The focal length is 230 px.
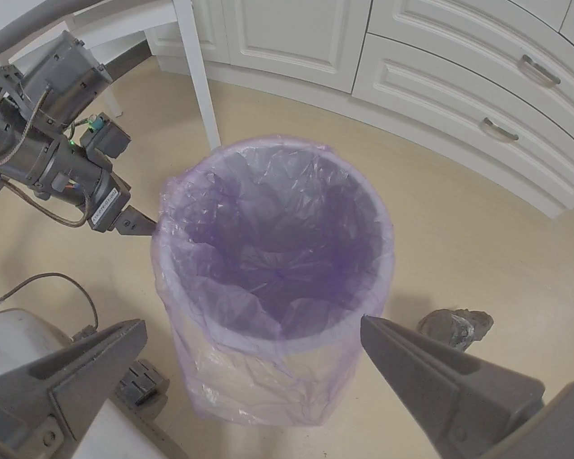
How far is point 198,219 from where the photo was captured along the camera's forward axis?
0.757 ft

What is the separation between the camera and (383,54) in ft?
1.480

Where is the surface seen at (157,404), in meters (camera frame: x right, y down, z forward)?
(-0.170, 0.254, 0.255)

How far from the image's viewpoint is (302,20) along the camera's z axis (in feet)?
1.467

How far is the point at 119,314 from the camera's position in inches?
14.86

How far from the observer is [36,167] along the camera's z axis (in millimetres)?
131

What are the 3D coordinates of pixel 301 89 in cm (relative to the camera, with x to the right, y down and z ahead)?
(5.5, -42.2, 64.5)

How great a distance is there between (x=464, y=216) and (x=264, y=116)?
2.025ft

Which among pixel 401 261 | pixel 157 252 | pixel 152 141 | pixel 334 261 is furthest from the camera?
pixel 152 141

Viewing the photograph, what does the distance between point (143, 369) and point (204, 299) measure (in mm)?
221

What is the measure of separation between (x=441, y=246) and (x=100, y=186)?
627 millimetres

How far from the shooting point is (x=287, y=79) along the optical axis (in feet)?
2.063

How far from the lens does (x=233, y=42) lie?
55.9 centimetres

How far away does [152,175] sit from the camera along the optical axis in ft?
1.730

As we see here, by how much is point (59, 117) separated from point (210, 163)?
16.3 cm

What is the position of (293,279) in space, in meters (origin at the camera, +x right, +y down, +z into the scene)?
(0.010, 0.072, 0.337)

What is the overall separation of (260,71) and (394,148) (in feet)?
1.533

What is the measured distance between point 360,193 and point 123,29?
1.323 ft

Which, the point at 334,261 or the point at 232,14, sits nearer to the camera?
the point at 334,261

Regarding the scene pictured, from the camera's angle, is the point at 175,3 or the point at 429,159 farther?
the point at 429,159

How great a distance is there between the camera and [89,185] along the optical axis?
185mm

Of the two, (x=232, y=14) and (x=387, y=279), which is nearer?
(x=387, y=279)

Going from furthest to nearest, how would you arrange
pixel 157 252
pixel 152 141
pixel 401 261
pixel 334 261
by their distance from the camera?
pixel 152 141 > pixel 401 261 > pixel 334 261 > pixel 157 252
